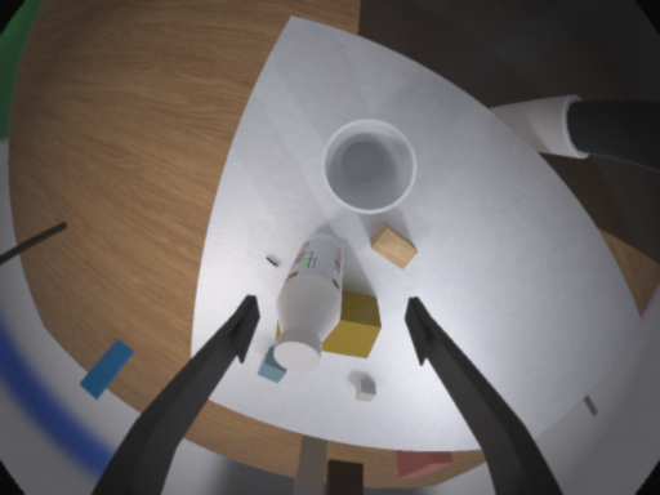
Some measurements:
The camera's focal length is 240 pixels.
Taking the block @ column 392, row 245 as the closer one, how much farther is point column 397, row 407 (millimetres)? Say it as you would aloud.
Answer:
One hundred sixty-five millimetres
Estimate depth: point column 494, row 333. (in millimetres) Say it as you would aloud.
Answer:
Three hundred twenty-eight millimetres
What is the direct line distance between the block @ column 392, row 245 and the bottle @ column 310, row 303 (millimetres)? Say it as you would aloud.
Answer:
One hundred twenty-four millimetres
Report the depth value at the bottle @ column 310, row 303. (in millimetres) Say it as you would aloud.
Answer:
One hundred sixty-seven millimetres
Any idea how far point column 317, row 267 is from the cup @ column 369, row 166 (millimetres)? Say it as you would aloud.
Answer:
One hundred twenty-one millimetres
Is the cup @ column 369, row 166 out past 100 millimetres from the camera?
Answer:
Yep
